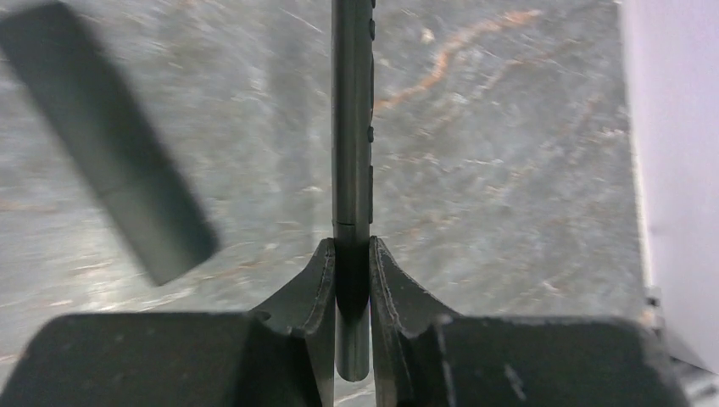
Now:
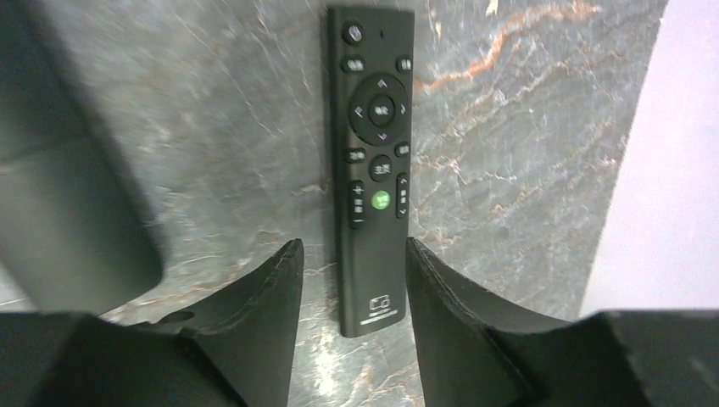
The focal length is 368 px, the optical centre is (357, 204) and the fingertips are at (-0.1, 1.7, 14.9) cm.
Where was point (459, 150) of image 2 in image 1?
[431, 145]
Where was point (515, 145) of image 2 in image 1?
[489, 133]
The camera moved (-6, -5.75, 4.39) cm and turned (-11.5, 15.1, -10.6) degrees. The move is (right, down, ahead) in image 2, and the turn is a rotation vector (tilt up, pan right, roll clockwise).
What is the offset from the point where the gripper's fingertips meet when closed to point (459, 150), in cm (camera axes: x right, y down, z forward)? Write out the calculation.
Same point in image 1: (431, 145)
Lens distortion: small
With the camera's turn undone = (431, 145) rotated by (11.5, -15.1, 10.6) degrees = (351, 74)
Disparity in x = 351 - 459 = -108 px
Pixels from centre = 351 - 357 = -6 px
Depth = (focal length · move right - pixels from centre · move ahead) / disparity = (368 · (-6) - (-6) · 4.39) / (-108) = (-2208 - (-26.34)) / (-108) = -2181.66 / (-108) = 20.2 cm
Right of the camera = (x - centre x) · depth / focal length = (459 - 357) · 20.2 / 368 = 5.6 cm
Down from the camera = (y - centre y) · depth / focal length = (150 - 204) · 20.2 / 368 = -3.0 cm
From the fingertips = (right, down, depth) - fingertips = (5.6, -3.0, 20.2) - (-0.1, 1.7, 14.9) = (5.7, -4.7, 5.3) cm
Between the fingers? no
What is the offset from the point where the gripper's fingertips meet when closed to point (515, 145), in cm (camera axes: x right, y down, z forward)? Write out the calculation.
Same point in image 1: (489, 133)
Lens distortion: small
With the camera's turn undone = (489, 133) rotated by (11.5, -15.1, 10.6) degrees = (408, 77)
Disparity in x = 408 - 515 = -107 px
Pixels from centre = 408 - 357 = 51 px
Depth = (focal length · move right - pixels from centre · move ahead) / disparity = (368 · (-6) - 51 · 4.39) / (-107) = (-2208 - 223.89) / (-107) = -2431.89 / (-107) = 22.7 cm
Right of the camera = (x - centre x) · depth / focal length = (515 - 357) · 22.7 / 368 = 9.7 cm
Down from the camera = (y - centre y) · depth / focal length = (145 - 204) · 22.7 / 368 = -3.6 cm
From the fingertips = (right, down, depth) - fingertips = (9.7, -3.6, 22.7) - (-0.1, 1.7, 14.9) = (9.8, -5.3, 7.8) cm
Between the fingers? no
